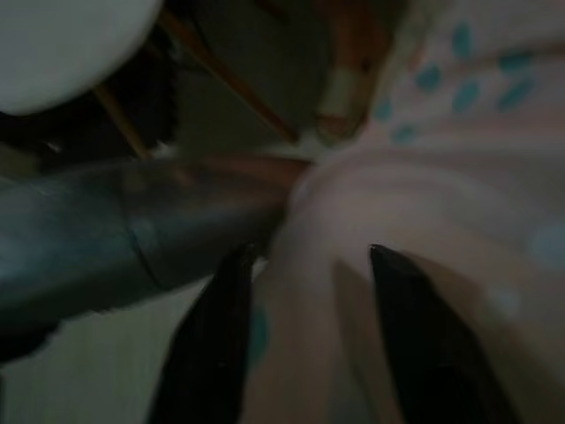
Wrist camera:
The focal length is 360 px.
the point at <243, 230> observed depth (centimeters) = 20.6
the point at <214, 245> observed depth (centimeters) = 20.4
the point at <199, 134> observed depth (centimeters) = 94.3
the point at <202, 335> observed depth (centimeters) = 7.7
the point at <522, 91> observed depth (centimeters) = 12.5
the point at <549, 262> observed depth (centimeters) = 9.0
